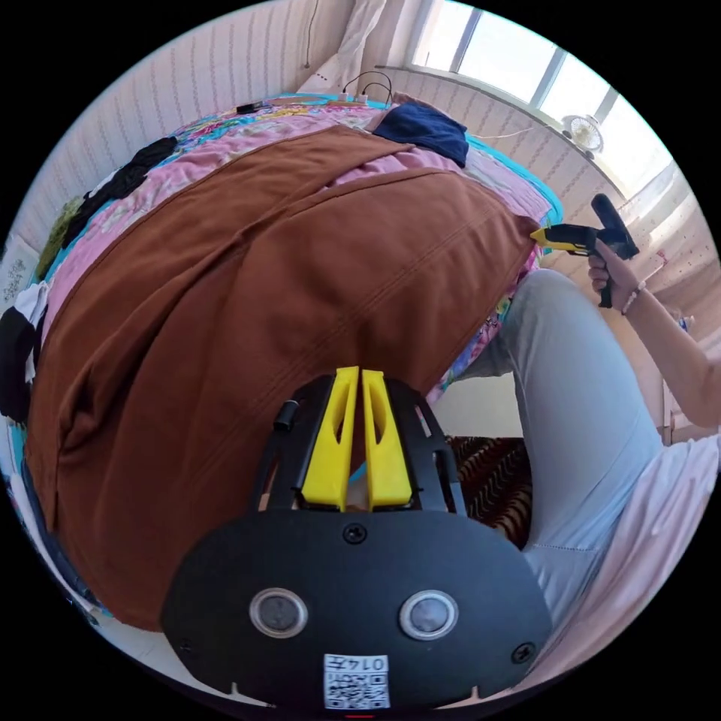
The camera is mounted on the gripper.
[request] Quick check: how far is the spot at pixel (475, 381) from the spot at pixel (211, 348) in cm? Answer in JSON.
[reply] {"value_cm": 96.5}
[request] distance camera the spot at pixel (242, 224)
[cm] Answer in JSON.
[reply] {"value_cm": 19.3}
[request] Estimate the distance that separates the spot at pixel (318, 315) and the spot at pixel (242, 224). [cm] Answer in JSON.
[reply] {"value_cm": 16.5}
[request] In terms of distance to the camera, which is greater: the spot at pixel (532, 272) or the spot at pixel (318, 315)? Answer in JSON.
[reply] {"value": "spot at pixel (532, 272)"}
[request] closer one? the spot at pixel (287, 489) / the spot at pixel (211, 348)
Answer in JSON.
[reply] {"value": "spot at pixel (287, 489)"}
[request] Can you estimate how far the spot at pixel (532, 272) is from the spot at pixel (417, 339) in cm? Answer in JSON.
[reply] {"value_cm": 34.3}
